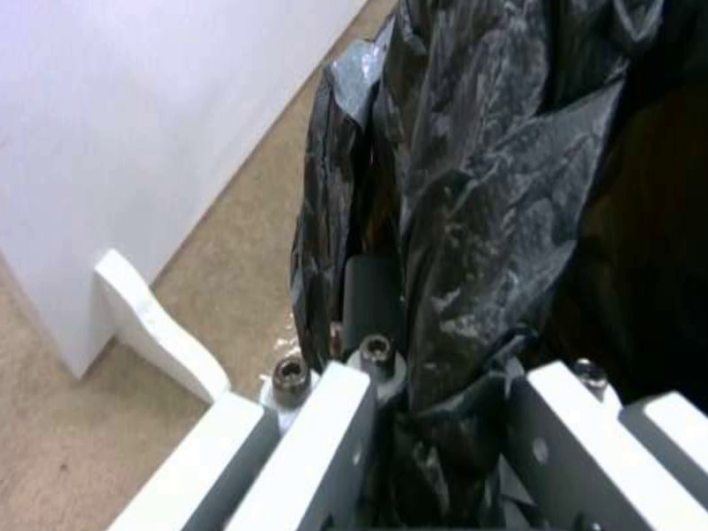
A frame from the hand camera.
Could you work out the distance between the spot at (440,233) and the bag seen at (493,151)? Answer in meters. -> Approximately 0.016 m
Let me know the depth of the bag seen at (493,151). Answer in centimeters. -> Approximately 8.4 cm
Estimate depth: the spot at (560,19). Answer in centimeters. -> Approximately 8.5 cm
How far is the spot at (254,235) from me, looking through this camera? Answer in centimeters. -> Approximately 59.9 cm
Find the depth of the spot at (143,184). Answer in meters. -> Approximately 0.458 m
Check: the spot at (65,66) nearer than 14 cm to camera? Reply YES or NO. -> NO
